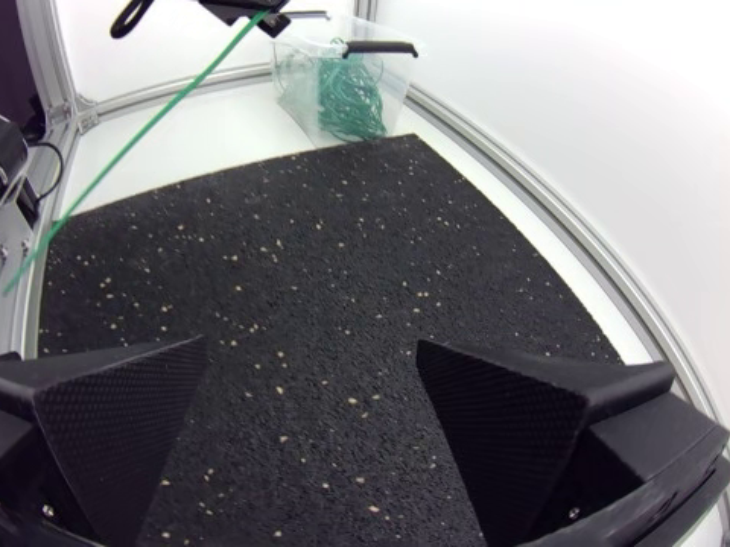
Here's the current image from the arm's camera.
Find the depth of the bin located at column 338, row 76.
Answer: 16.8 in
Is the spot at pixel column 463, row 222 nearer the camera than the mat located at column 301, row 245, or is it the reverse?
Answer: the mat located at column 301, row 245
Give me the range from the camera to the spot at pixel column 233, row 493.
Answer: 8.0 in
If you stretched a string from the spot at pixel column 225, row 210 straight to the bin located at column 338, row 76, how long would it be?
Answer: 9.6 in
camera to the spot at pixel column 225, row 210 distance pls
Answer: 15.1 in
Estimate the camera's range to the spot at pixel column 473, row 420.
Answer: 3.1 in
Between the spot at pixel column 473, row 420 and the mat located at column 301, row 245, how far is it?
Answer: 12.1 in
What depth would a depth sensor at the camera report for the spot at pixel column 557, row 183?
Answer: 18.9 in
